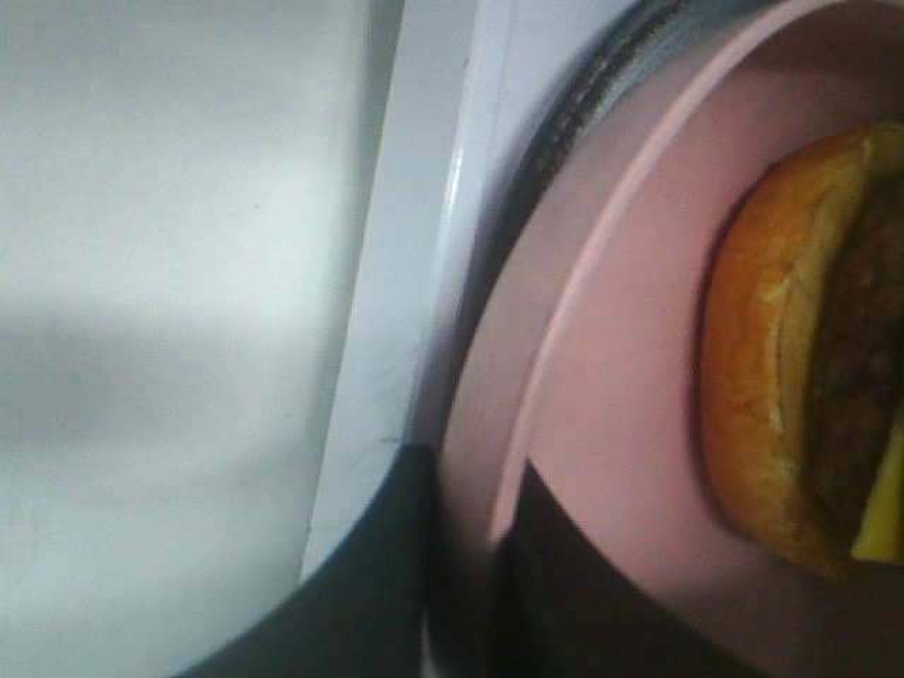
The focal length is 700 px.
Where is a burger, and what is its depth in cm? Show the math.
Position in the image: (791, 382)
Edges: (800, 150), (800, 565)
Size in pixels = 565 - 150 = 415 px
True size ~ 8.6 cm
Depth = focal length * true size / size in pixels = 700 * 8.6 / 415 = 14.5 cm
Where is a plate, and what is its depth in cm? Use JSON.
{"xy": [608, 353], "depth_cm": 14.2}
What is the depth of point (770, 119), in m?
0.147
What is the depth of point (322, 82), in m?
0.160
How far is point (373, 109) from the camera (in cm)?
16.8
